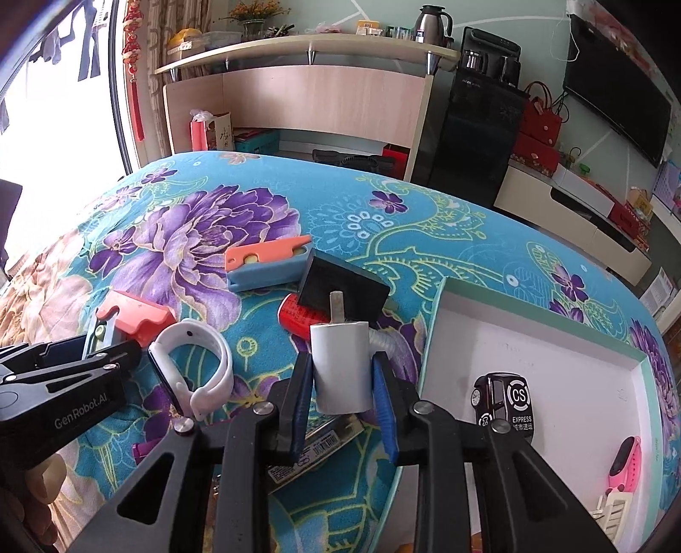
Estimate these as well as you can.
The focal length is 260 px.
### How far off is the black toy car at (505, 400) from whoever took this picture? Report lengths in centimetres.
I'd estimate 11.2 cm.

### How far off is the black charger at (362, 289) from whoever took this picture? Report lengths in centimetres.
I'd estimate 15.2 cm.

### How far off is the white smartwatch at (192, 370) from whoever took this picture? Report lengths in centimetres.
I'd estimate 13.8 cm.

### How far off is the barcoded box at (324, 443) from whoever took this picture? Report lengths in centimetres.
I'd estimate 11.4 cm.

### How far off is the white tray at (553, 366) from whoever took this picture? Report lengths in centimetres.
I'd estimate 15.4 cm.

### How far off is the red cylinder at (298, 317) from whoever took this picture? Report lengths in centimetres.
I'd estimate 15.8 cm.

